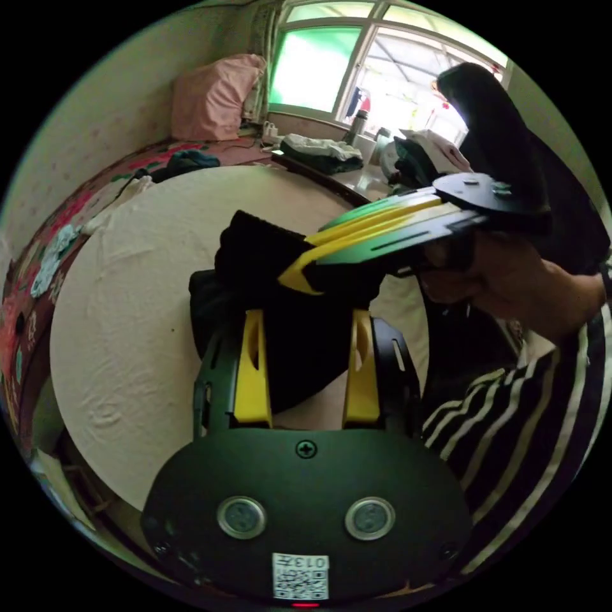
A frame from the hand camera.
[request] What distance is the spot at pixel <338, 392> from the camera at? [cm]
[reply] 26.2
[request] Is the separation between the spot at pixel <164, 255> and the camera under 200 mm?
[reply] No.
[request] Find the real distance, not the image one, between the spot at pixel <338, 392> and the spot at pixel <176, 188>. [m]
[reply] 0.782
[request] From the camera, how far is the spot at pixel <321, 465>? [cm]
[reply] 4.1
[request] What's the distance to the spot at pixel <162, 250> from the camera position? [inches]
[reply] 12.4
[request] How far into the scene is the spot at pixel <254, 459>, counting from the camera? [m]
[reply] 0.042
